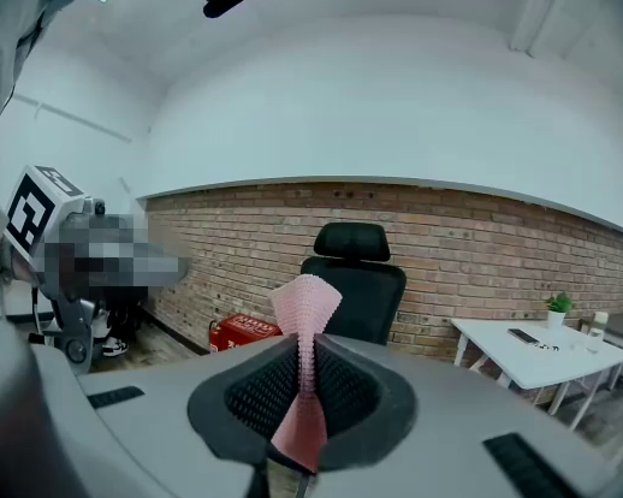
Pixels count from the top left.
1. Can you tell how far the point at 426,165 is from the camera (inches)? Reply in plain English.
From the viewpoint of this photo, the point at 426,165 is 31.6 inches away.
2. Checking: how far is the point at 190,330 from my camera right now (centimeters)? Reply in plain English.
Relative to the camera, the point at 190,330 sits at a depth of 138.4 centimeters.
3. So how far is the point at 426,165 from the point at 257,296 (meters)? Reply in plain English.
The point at 257,296 lies at a distance from the point at 426,165 of about 1.281 meters.
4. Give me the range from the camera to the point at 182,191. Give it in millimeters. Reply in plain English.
In this image, the depth of the point at 182,191 is roughly 1419 millimeters.
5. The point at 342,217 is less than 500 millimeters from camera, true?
nope
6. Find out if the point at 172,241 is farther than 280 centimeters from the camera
nope
